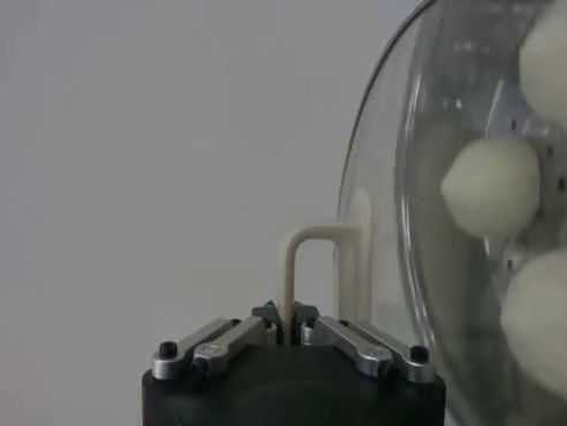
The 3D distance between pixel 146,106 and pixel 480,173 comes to 40.5 centimetres.
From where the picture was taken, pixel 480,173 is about 25.8 centimetres away.
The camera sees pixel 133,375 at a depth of 51.3 centimetres.
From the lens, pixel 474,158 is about 26.6 centimetres away.
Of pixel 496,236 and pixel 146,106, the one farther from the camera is pixel 146,106.
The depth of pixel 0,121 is 48.7 centimetres.
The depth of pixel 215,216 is 50.1 centimetres.
